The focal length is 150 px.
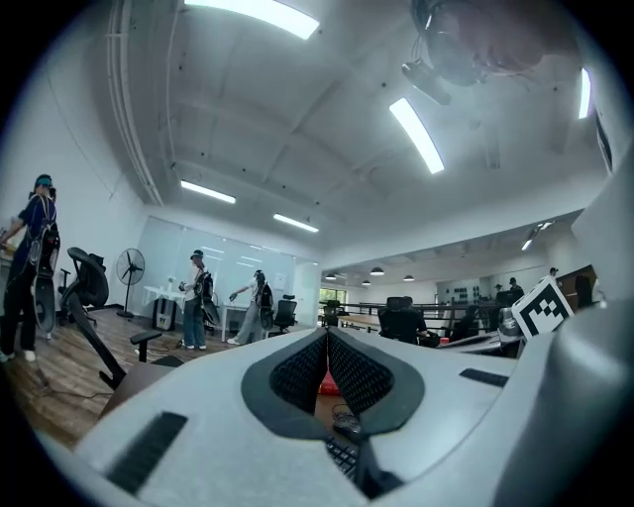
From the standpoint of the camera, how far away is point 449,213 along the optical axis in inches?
91.51

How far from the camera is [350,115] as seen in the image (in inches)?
72.11

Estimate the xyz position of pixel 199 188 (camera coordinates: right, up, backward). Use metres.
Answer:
(-2.382, 1.261, -2.292)

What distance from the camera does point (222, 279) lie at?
3343 millimetres

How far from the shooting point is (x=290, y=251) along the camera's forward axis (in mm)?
4583

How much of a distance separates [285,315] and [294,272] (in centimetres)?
142.4

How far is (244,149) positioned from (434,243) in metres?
4.179

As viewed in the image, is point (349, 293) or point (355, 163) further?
point (349, 293)

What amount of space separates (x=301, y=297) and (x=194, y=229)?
3693mm

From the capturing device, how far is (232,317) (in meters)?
3.141

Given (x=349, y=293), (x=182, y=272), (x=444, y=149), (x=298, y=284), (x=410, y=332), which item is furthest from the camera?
(x=349, y=293)

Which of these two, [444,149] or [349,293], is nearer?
[444,149]

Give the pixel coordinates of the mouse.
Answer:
[347, 423]

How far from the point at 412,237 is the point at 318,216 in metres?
2.676

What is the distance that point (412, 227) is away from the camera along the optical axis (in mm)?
2903

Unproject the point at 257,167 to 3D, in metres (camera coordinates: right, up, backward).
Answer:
(-1.465, 1.921, -2.930)

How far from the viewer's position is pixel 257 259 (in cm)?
395.3

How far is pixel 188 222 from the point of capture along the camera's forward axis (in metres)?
3.018
